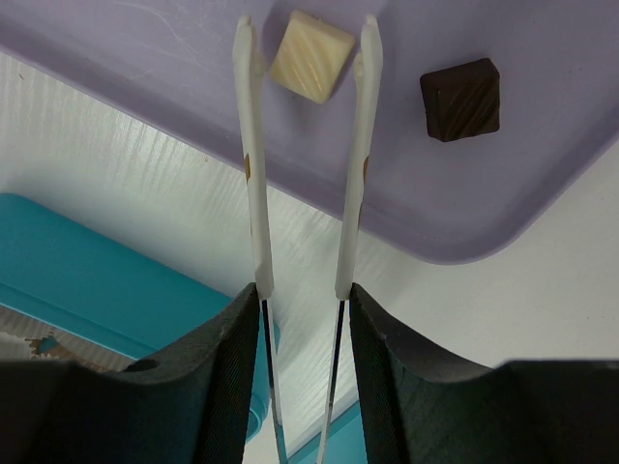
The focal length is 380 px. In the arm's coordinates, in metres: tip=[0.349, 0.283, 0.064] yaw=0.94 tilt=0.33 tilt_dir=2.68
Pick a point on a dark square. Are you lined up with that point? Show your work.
Dark square: pixel (460, 94)
Spot straight below the gripper: (309, 221)
Offset right in the image ≈ 0.057 m
Offset up in the image ≈ 0.066 m
Image right, in the arm's axes = (cos(yaw), sin(yaw)) = (cos(0.94), sin(0.94)) = (0.590, 0.808)
Image up, in the arm's axes = (-sin(yaw), cos(yaw)) = (-0.808, 0.590)
Move = offset right * image right + offset up * image up = 0.057 * (0.590, 0.808) + 0.066 * (-0.808, 0.590) = (-0.020, 0.085) m
Target = tip + move = (0.349, 0.283) + (-0.020, 0.085) = (0.329, 0.368) m
Length of the move = sqrt((-0.020)^2 + 0.085^2) = 0.087 m
Lined up (within 0.02 m)? 0.087 >= 0.02, so no
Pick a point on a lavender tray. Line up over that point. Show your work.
Lavender tray: pixel (452, 202)
Spot straight below the gripper: (309, 221)
Offset right in the image ≈ 0.068 m
Offset up in the image ≈ 0.014 m
Image right, in the arm's axes = (cos(yaw), sin(yaw)) = (cos(0.94), sin(0.94)) = (0.590, 0.808)
Image up, in the arm's axes = (-sin(yaw), cos(yaw)) = (-0.808, 0.590)
Move = offset right * image right + offset up * image up = 0.068 * (0.590, 0.808) + 0.014 * (-0.808, 0.590) = (0.029, 0.063) m
Target = tip + move = (0.349, 0.283) + (0.029, 0.063) = (0.378, 0.346) m
Length of the move = sqrt(0.029^2 + 0.063^2) = 0.069 m
Lined up before moving (within 0.02 m)? 0.069 >= 0.02, so no
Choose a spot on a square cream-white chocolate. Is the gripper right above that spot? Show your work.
Square cream-white chocolate: pixel (314, 48)
Spot straight below the gripper: (309, 221)
Offset right in the image ≈ 0.003 m
Offset up in the image ≈ 0.081 m
Image right, in the arm's axes = (cos(yaw), sin(yaw)) = (cos(0.94), sin(0.94)) = (0.590, 0.808)
Image up, in the arm's axes = (-sin(yaw), cos(yaw)) = (-0.808, 0.590)
Move = offset right * image right + offset up * image up = 0.003 * (0.590, 0.808) + 0.081 * (-0.808, 0.590) = (-0.064, 0.050) m
Target = tip + move = (0.349, 0.283) + (-0.064, 0.050) = (0.285, 0.333) m
Length of the move = sqrt((-0.064)^2 + 0.050^2) = 0.081 m
Lined up (within 0.02 m)? 0.081 >= 0.02, so no
